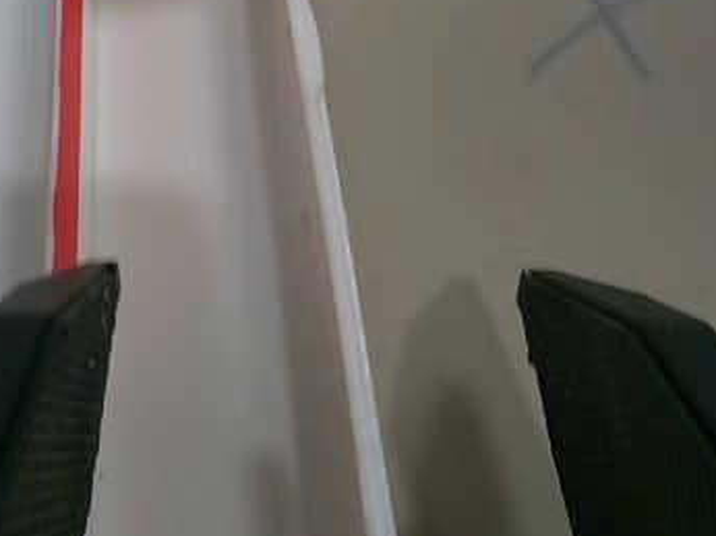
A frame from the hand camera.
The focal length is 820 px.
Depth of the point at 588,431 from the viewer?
roughly 90 millimetres

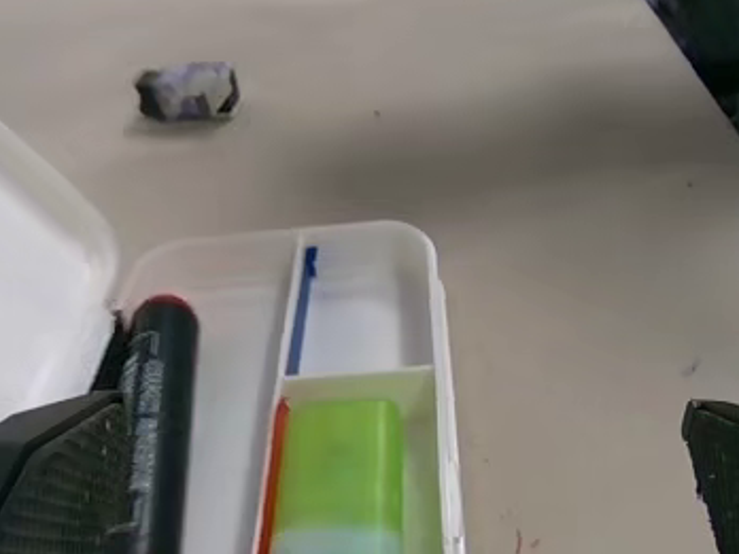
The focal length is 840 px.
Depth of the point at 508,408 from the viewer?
roughly 192 millimetres

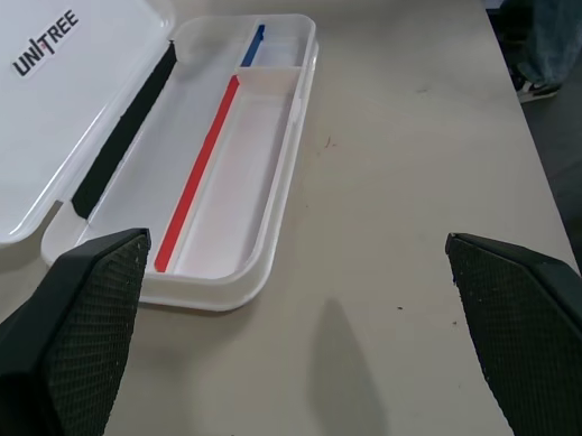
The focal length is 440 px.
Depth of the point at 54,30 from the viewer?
roughly 190 millimetres

